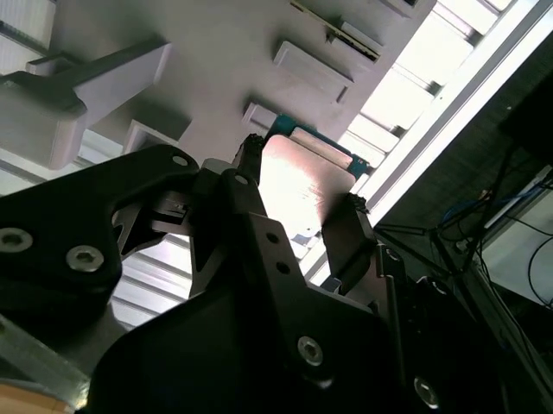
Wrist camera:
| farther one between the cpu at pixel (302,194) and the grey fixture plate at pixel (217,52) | The grey fixture plate. |
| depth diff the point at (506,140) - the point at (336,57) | 0.894 m. |
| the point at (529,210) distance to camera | 1.118 m. |
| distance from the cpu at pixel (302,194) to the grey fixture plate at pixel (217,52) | 0.146 m. |
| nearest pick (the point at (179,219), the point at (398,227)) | The point at (179,219). |
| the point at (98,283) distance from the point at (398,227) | 1.317 m. |
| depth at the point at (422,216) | 1.315 m. |
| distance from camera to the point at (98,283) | 0.062 m. |
